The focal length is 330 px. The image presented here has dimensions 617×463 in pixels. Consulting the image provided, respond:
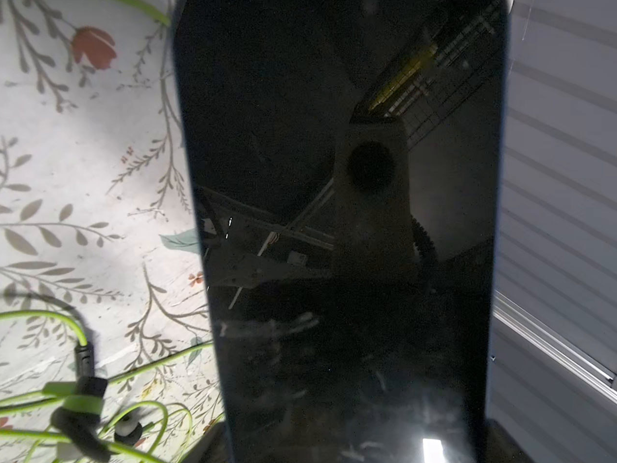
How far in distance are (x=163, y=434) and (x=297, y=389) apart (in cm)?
22.5

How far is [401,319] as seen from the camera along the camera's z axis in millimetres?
72

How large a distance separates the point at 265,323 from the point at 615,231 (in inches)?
21.40

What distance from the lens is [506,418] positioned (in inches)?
23.35

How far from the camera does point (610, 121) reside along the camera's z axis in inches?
13.17

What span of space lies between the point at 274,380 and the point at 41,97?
0.107m

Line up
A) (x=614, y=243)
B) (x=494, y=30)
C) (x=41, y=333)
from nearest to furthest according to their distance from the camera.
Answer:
(x=494, y=30) → (x=41, y=333) → (x=614, y=243)

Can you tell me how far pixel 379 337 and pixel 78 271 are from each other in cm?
13.4

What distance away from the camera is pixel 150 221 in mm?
161

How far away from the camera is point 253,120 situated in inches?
2.81

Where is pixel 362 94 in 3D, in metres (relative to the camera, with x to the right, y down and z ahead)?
(0.011, -0.026, 0.067)

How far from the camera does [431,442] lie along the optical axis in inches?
2.98

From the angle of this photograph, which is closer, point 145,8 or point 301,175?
point 301,175

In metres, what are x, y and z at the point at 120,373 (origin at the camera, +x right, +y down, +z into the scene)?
(-0.104, 0.075, 0.196)

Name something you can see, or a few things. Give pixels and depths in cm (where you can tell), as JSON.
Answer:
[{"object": "earbuds", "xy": [81, 416]}, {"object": "dark screen", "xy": [341, 262], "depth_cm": 7.3}]

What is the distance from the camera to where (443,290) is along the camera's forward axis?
7.0 centimetres

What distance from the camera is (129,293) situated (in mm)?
173

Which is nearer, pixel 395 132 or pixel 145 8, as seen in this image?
pixel 395 132
